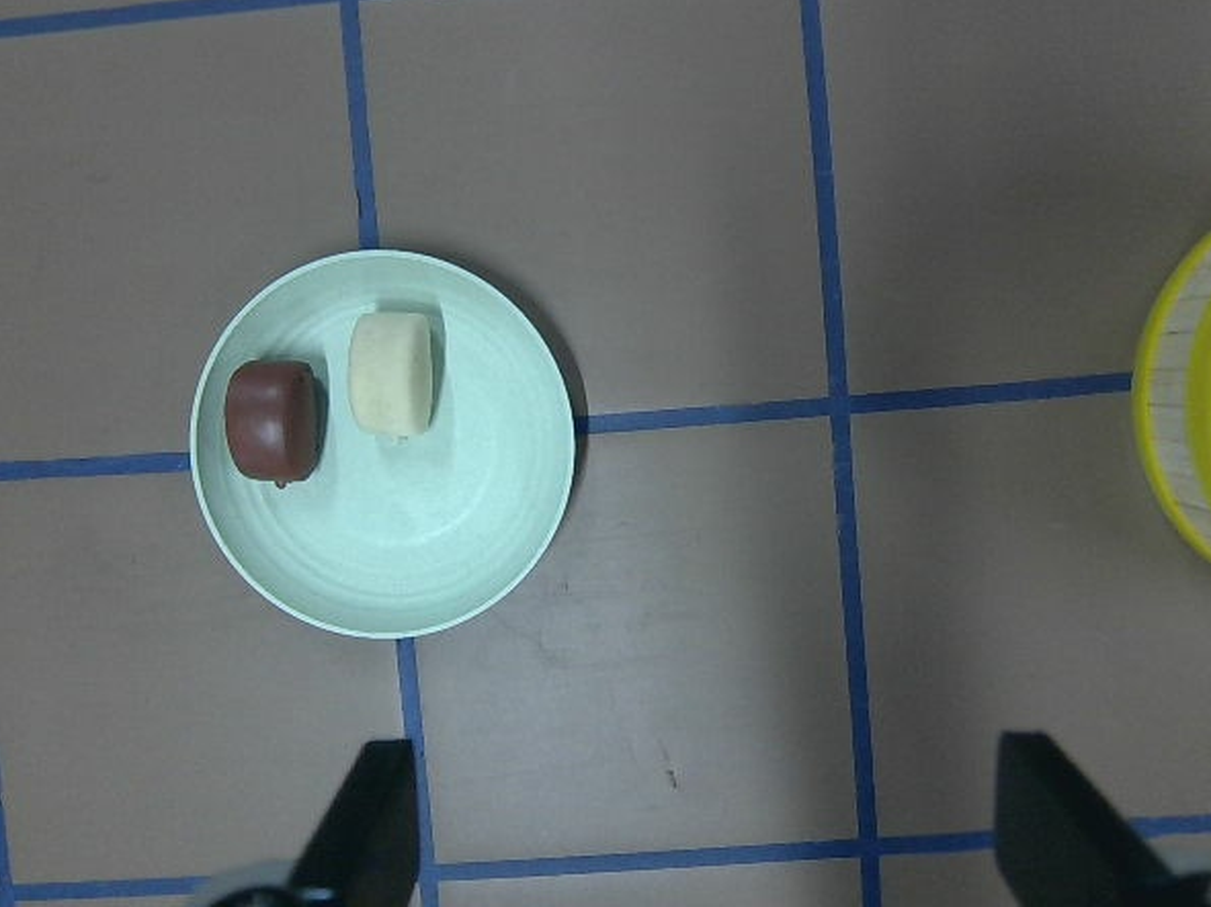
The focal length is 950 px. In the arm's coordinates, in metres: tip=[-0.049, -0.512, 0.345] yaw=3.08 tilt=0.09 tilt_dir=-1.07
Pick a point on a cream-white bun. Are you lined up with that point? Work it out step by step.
Cream-white bun: at (392, 375)
Going straight down, the gripper lands at: (680, 503)
Offset right in the image ≈ -0.142 m
Offset up in the image ≈ 0.069 m
Image right, in the arm's axes = (cos(yaw), sin(yaw)) = (cos(3.08), sin(3.08)) = (-0.998, 0.062)
Image up, in the arm's axes = (-sin(yaw), cos(yaw)) = (-0.062, -0.998)
Move = offset right × image right + offset up × image up = -0.142 × (-0.998, 0.062) + 0.069 × (-0.062, -0.998) = (0.137, -0.078) m
Goal = tip + move = (-0.049, -0.512) + (0.137, -0.078) = (0.088, -0.590) m
Length of the move = √(0.137² + (-0.078)²) = 0.158 m
Lined up (within 0.02 m)? 0.158 ≥ 0.02, so no
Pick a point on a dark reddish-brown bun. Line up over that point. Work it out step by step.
Dark reddish-brown bun: at (273, 422)
Going straight down, the gripper lands at: (680, 503)
Offset right in the image ≈ -0.203 m
Offset up in the image ≈ 0.047 m
Image right, in the arm's axes = (cos(yaw), sin(yaw)) = (cos(3.08), sin(3.08)) = (-0.998, 0.062)
Image up, in the arm's axes = (-sin(yaw), cos(yaw)) = (-0.062, -0.998)
Move = offset right × image right + offset up × image up = -0.203 × (-0.998, 0.062) + 0.047 × (-0.062, -0.998) = (0.200, -0.059) m
Goal = tip + move = (-0.049, -0.512) + (0.200, -0.059) = (0.151, -0.571) m
Length of the move = √(0.200² + (-0.059)²) = 0.209 m
Lined up before the move (within 0.02 m)? 0.209 ≥ 0.02, so no
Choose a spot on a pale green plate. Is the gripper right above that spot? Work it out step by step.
Pale green plate: at (437, 539)
Going straight down, the gripper lands at: (680, 503)
Offset right in the image ≈ -0.131 m
Offset up in the image ≈ -0.018 m
Image right, in the arm's axes = (cos(yaw), sin(yaw)) = (cos(3.08), sin(3.08)) = (-0.998, 0.062)
Image up, in the arm's axes = (-sin(yaw), cos(yaw)) = (-0.062, -0.998)
Move = offset right × image right + offset up × image up = -0.131 × (-0.998, 0.062) + (-0.018) × (-0.062, -0.998) = (0.132, 0.010) m
Goal = tip + move = (-0.049, -0.512) + (0.132, 0.010) = (0.083, -0.502) m
Length of the move = √(0.132² + 0.010²) = 0.132 m
Lined up (within 0.02 m)? 0.132 ≥ 0.02, so no
